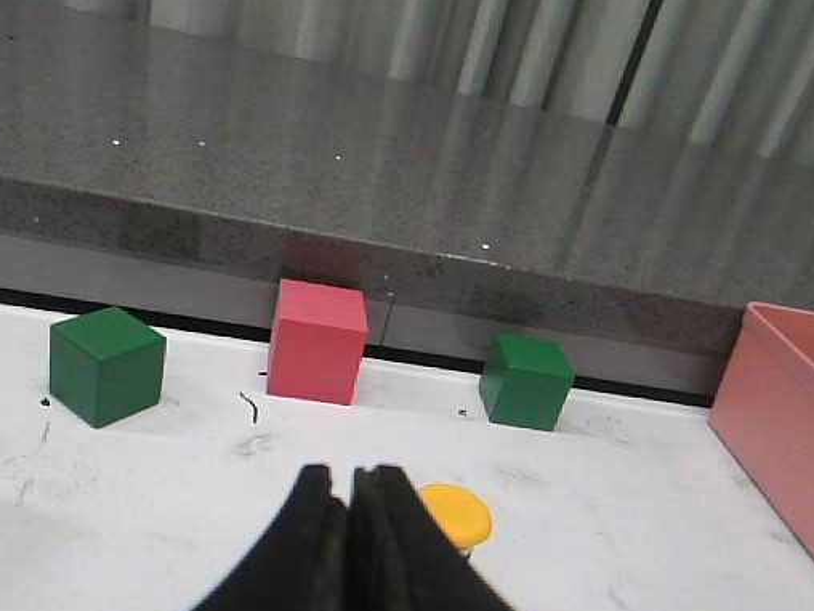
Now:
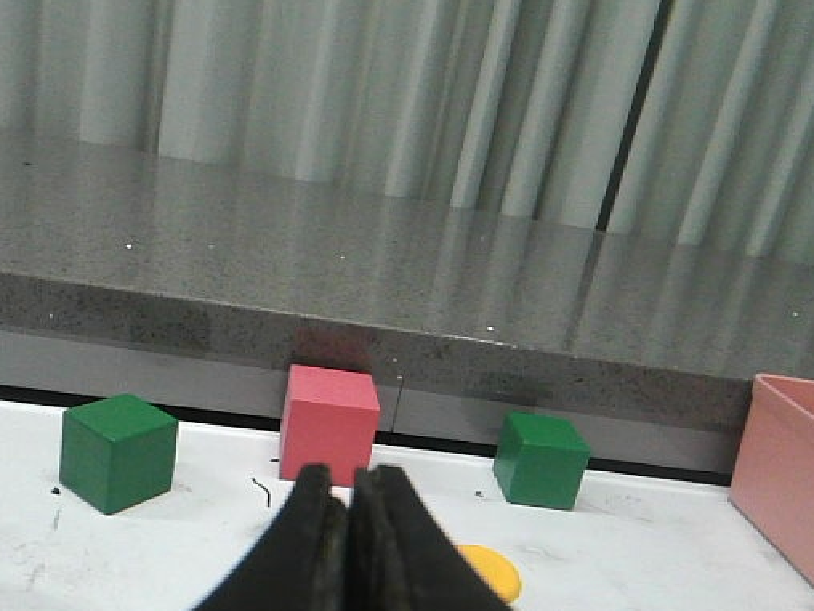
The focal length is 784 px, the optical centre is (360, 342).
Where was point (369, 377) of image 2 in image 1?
[359, 294]
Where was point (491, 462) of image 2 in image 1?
[477, 379]
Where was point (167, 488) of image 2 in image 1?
[155, 401]
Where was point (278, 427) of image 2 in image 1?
[266, 339]
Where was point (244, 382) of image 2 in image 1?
[233, 292]
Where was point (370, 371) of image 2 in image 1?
[361, 287]
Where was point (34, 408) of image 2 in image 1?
[21, 311]
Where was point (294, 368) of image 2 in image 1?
[283, 282]
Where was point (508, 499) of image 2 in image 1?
[491, 418]
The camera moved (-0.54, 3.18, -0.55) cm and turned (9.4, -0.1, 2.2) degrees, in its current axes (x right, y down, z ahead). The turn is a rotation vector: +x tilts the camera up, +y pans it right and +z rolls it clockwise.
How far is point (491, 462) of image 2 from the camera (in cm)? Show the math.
Match in image 1: (477, 379)
Lens distortion: small
Without the rotation = (477, 379) rotated by (-9.4, 0.1, -2.2) degrees = (485, 505)
Shift in y = 505 - 462 = 43 px
Pixels from centre = 505 - 342 = 163 px
Depth = (focal length * move down - pixels from centre * move ahead) / shift = (784 * 3.18 - 163 * (-0.55)) / 43 = (2493.12 - (-89.65)) / 43 = 2582.77 / 43 = 60.1 cm
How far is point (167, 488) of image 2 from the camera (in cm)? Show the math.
Match in image 1: (155, 401)
Lens distortion: small
Without the rotation = (155, 401) rotated by (-9.4, 0.1, -2.2) degrees = (156, 541)
Shift in y = 541 - 488 = 53 px
Pixels from centre = 541 - 342 = 199 px
Depth = (focal length * move down - pixels from centre * move ahead) / shift = (784 * 3.18 - 199 * (-0.55)) / 53 = (2493.12 - (-109.45)) / 53 = 2602.57 / 53 = 49.1 cm
